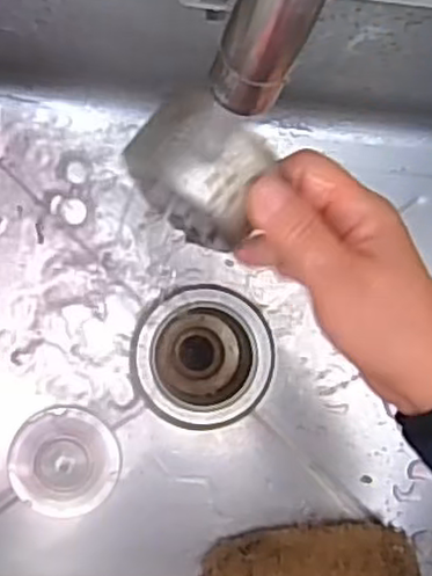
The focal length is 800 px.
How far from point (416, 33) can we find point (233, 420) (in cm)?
31.8

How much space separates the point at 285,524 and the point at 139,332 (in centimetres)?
19.5

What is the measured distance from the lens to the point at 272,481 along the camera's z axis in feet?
2.11

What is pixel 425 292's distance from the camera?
325 mm

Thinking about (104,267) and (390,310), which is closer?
(390,310)

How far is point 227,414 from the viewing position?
639 millimetres

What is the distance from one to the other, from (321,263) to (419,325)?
0.152 ft

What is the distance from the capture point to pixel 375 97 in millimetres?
626

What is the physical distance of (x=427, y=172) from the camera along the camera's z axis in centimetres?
67.0

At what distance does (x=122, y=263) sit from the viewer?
0.64m

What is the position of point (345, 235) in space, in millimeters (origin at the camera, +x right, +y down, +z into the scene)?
(54, -21, 338)

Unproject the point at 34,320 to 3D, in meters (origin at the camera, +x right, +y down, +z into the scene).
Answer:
(-0.141, 0.026, 0.620)

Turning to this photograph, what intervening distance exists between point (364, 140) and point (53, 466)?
35.8cm

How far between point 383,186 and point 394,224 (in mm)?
340

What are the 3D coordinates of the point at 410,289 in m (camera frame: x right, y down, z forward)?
(0.078, 0.001, 0.322)

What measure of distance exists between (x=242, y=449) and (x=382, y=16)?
0.34m

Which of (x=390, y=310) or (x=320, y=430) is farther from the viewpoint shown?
(x=320, y=430)

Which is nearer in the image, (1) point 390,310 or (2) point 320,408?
(1) point 390,310

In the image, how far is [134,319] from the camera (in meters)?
0.64

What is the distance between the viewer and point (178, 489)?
24.96 inches

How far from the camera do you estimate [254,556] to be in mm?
594
